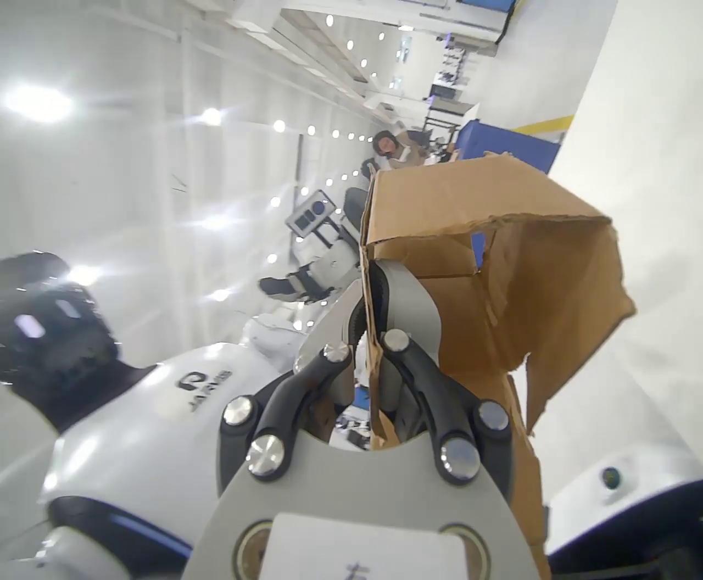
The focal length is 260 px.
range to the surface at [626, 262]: 0.33 m
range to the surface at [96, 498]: 0.22 m
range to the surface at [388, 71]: 5.95 m
